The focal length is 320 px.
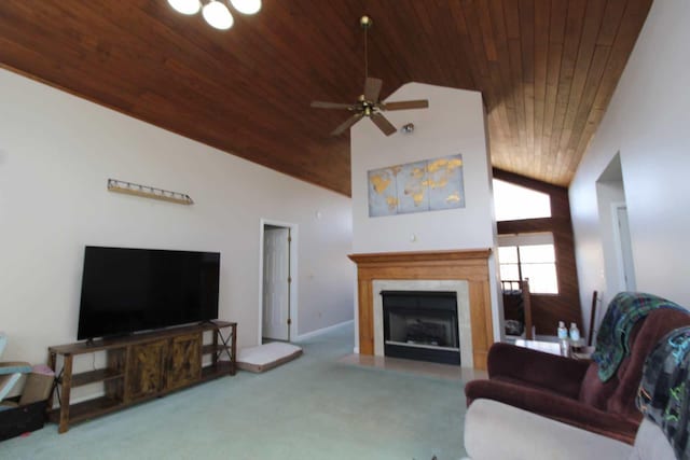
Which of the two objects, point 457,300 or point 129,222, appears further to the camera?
point 457,300

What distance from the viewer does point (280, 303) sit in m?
6.04

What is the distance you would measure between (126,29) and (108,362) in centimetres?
313

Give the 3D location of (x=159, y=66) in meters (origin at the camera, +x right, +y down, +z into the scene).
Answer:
(-1.83, -1.62, 3.20)

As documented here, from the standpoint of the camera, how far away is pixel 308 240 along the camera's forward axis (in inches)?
252

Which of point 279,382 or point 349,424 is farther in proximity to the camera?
point 279,382

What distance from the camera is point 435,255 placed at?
4.36 meters

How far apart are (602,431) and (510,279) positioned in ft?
21.0

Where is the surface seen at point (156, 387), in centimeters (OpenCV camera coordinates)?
(-185, 155, 319)

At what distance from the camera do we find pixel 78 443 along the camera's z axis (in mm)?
2391

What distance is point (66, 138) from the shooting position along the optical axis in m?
3.11

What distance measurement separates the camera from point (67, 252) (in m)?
3.05

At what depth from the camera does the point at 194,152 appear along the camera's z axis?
4.34 m

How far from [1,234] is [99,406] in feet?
5.52

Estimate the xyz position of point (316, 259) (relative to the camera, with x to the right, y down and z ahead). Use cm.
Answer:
(-58, 59, 658)

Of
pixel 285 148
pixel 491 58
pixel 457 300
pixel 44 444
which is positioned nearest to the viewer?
pixel 44 444

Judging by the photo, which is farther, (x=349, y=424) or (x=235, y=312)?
(x=235, y=312)

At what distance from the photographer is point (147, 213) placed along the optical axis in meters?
3.74

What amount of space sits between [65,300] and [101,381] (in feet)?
2.84

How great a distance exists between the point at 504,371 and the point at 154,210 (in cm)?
391

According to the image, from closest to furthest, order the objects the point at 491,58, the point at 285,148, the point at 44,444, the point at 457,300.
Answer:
the point at 44,444 < the point at 491,58 < the point at 457,300 < the point at 285,148

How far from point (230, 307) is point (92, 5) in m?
3.57

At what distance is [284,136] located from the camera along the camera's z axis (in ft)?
16.1
